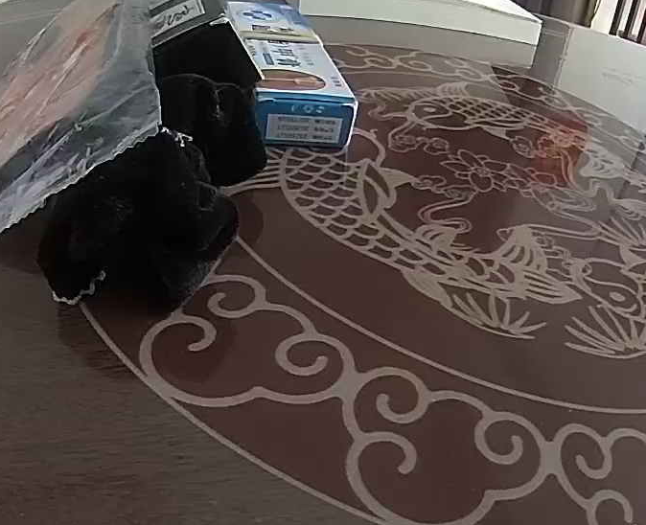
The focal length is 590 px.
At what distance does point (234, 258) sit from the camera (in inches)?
7.20

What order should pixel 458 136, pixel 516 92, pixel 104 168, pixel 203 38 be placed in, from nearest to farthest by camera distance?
pixel 104 168, pixel 203 38, pixel 458 136, pixel 516 92

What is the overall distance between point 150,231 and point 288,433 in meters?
0.062

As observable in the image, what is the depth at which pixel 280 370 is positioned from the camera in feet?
0.494

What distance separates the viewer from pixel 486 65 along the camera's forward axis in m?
0.382

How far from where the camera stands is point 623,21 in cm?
207.6

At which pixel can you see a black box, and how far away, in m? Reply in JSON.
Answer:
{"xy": [185, 15], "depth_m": 0.223}

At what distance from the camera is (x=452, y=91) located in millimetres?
326

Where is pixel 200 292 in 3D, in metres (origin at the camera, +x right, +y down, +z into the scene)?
(-0.035, 0.008, 0.169)

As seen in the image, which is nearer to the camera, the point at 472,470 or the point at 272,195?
the point at 472,470

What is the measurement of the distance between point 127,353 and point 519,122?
0.822ft

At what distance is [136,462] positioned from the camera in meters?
0.123

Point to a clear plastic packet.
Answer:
(53, 117)

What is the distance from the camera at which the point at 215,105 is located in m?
0.184

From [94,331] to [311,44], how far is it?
0.193 metres

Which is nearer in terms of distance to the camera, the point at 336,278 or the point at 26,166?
the point at 26,166

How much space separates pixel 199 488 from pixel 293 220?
105 millimetres

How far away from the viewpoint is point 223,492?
0.121 metres

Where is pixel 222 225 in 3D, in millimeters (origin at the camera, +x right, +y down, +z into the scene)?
(-26, -10, 154)
